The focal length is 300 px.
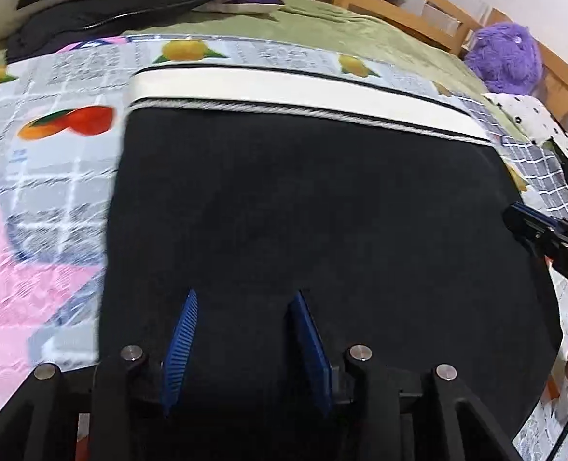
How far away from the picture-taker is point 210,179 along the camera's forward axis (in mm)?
138

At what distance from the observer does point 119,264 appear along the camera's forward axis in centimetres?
11.5

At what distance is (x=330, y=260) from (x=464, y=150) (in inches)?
6.50

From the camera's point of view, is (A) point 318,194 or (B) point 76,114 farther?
(B) point 76,114

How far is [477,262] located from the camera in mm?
174

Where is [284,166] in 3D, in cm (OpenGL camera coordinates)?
(0.0, 3.3, -15.2)

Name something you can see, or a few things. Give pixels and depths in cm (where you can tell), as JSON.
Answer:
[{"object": "white waistband", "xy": [297, 88], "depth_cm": 17.4}, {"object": "purple plush toy", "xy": [505, 55]}]

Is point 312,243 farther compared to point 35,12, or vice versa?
point 35,12

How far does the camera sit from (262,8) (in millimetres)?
477

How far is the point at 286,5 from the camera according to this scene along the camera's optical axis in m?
0.604

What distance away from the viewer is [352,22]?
0.687 metres

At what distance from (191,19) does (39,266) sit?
48.3 centimetres

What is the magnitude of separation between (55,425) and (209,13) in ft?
1.988

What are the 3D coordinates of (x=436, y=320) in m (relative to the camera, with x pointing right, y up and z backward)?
(0.087, -0.050, -0.146)

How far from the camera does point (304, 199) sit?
0.497 ft

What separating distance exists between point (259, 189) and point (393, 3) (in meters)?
2.302

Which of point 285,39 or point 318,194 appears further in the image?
point 285,39

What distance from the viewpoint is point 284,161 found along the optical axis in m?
0.153
